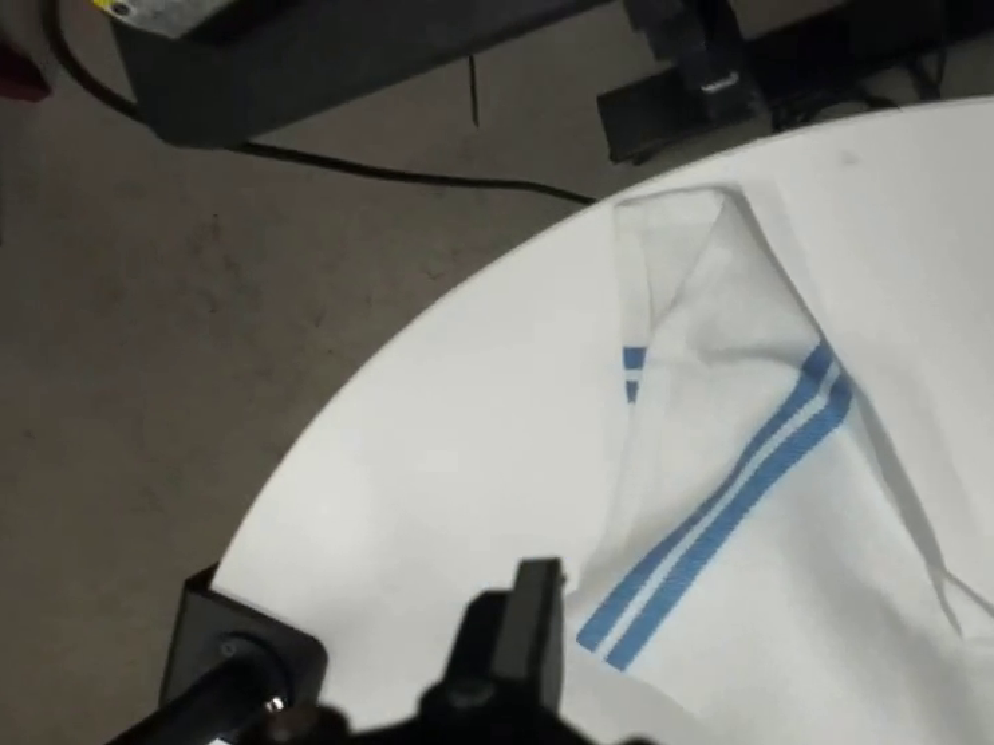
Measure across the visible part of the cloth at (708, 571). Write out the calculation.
Physical size ~ 17.5 cm
Edge pixels: (581, 653), (892, 455)
Apparent size = sqrt((892 - 581)**2 + (653 - 455)**2) = 369 px
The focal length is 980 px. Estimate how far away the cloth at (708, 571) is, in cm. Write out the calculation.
Depth = focal length * physical size / apparent size = 980 * 17.5 / 369 = 46.5 cm
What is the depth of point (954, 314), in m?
0.408
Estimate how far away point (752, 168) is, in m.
0.414
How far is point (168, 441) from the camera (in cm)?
146.0
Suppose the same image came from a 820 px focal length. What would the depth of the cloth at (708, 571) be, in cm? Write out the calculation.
Depth = focal length * physical size / apparent size = 820 * 17.5 / 369 = 38.9 cm
